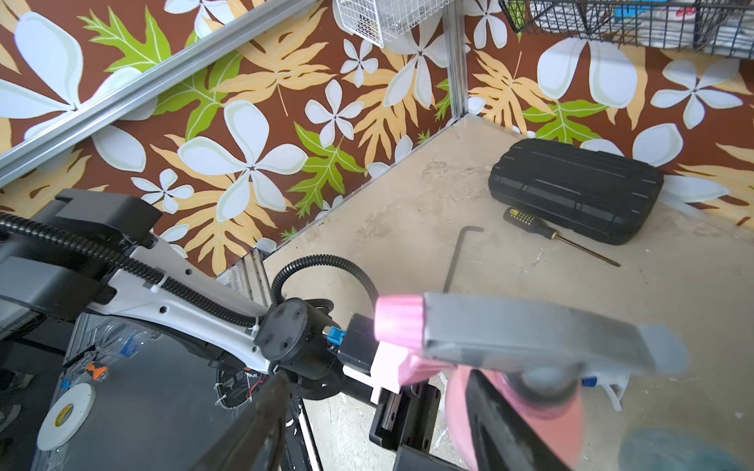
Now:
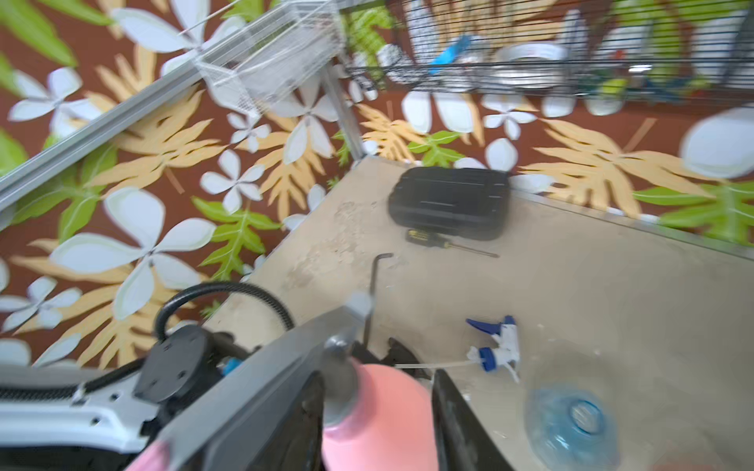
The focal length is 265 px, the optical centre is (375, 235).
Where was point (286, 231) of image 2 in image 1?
[368, 177]
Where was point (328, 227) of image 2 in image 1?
[414, 183]
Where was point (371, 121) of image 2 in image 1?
[487, 74]
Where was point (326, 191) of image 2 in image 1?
[415, 145]
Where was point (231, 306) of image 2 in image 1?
[309, 237]
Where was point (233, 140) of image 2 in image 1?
[342, 70]
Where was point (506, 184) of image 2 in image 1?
[658, 183]
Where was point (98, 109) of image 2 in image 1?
[232, 13]
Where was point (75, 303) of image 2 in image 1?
[189, 198]
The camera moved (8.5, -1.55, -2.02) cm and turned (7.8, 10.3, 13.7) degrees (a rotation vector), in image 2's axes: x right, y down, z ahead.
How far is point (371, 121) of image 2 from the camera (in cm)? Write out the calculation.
In image 1: (487, 74)
Lens distortion: small, but non-square pixels can throw off triangulation
Depth by eye: about 78.8 cm
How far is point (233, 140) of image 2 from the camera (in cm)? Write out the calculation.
In image 1: (342, 70)
Lens distortion: small, but non-square pixels can throw off triangulation
Depth by eye: about 63.6 cm
